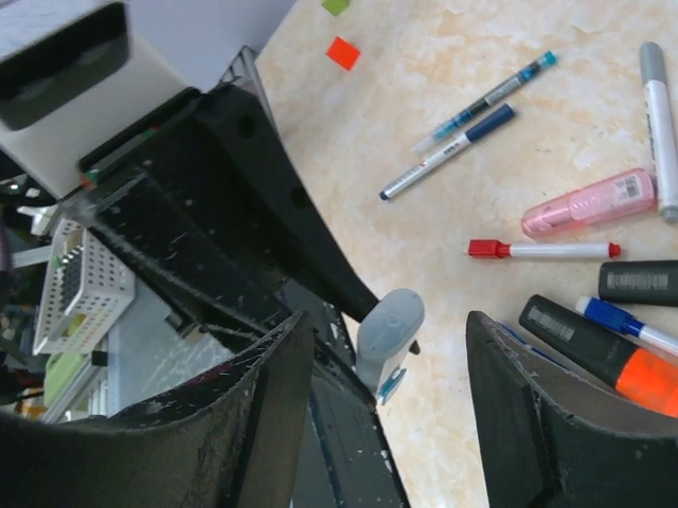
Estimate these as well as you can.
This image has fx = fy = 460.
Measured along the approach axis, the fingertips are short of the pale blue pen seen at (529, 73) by 25.7 centimeters.
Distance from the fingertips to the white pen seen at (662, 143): 22.0 centimeters.
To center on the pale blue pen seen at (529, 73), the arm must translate right.
